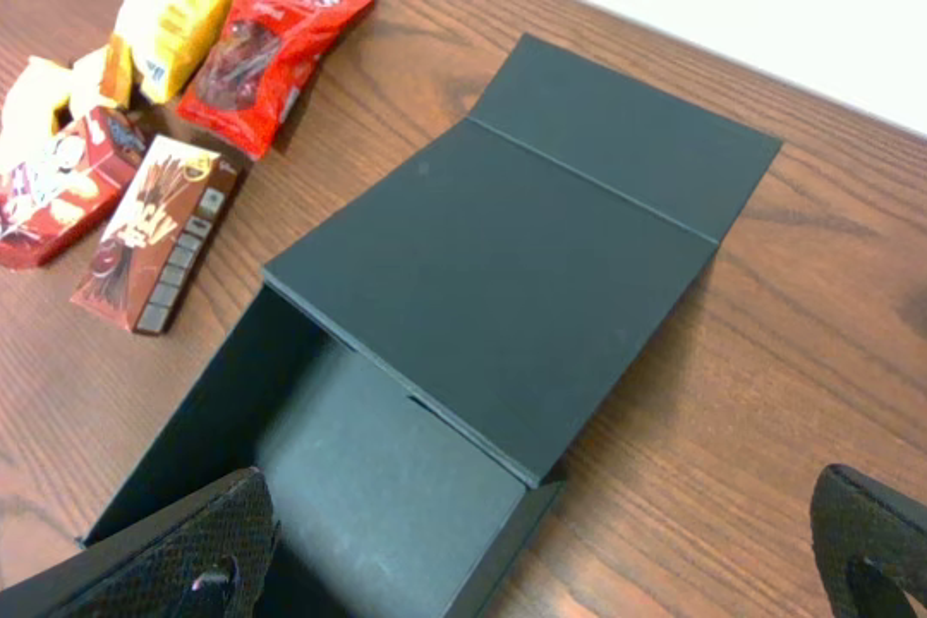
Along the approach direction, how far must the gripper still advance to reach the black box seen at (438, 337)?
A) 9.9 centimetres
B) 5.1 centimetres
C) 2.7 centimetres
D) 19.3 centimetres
D) 19.3 centimetres
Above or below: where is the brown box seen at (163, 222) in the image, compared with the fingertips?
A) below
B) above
B) above
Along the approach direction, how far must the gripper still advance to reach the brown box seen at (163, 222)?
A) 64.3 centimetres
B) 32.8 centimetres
B) 32.8 centimetres
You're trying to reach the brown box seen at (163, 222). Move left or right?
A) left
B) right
A) left
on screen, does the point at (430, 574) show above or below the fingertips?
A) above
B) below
B) below
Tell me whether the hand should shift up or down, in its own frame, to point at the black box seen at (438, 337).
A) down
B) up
A) down
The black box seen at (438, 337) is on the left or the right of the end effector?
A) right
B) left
B) left
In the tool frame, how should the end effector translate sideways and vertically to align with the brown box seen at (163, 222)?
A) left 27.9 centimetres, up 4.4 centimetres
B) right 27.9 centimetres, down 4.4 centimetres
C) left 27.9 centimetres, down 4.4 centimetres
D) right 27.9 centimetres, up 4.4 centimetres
C) left 27.9 centimetres, down 4.4 centimetres
